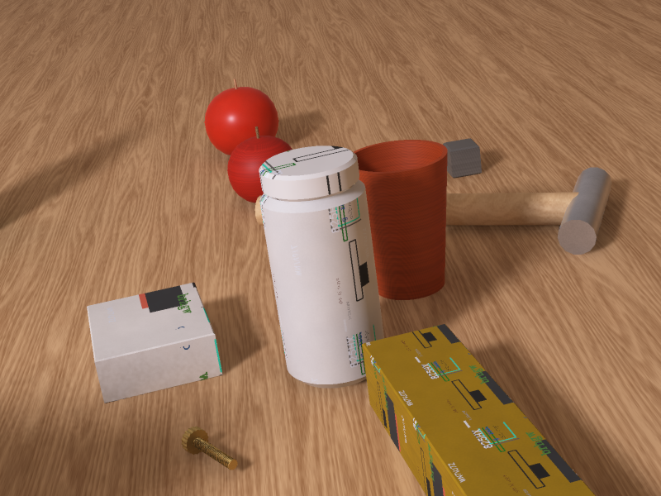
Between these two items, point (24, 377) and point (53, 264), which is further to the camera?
point (53, 264)

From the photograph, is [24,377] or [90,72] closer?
[24,377]

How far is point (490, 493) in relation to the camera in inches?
18.50

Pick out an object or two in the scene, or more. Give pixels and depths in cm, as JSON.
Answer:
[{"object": "jar", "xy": [320, 263], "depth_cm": 61.6}, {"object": "bolt", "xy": [200, 444], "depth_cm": 59.6}]

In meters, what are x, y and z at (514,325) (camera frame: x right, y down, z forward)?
(0.115, 0.049, 0.696)

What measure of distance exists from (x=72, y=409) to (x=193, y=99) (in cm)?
74.9

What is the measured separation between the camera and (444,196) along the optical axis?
0.736 m

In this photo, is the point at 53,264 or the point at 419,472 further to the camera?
the point at 53,264

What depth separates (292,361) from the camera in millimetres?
654

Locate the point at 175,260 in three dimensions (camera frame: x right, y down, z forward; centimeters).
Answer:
(-12.2, 1.0, 87.4)

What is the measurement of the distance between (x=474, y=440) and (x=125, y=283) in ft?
1.337

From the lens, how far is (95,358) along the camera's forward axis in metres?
0.663

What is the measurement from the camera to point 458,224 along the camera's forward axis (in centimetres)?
85.6

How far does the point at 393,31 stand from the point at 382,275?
90.6cm

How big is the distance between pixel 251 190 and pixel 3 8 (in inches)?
62.73

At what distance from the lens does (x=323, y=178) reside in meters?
0.601

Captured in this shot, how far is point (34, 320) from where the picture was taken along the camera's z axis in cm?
80.2

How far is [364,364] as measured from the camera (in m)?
0.618
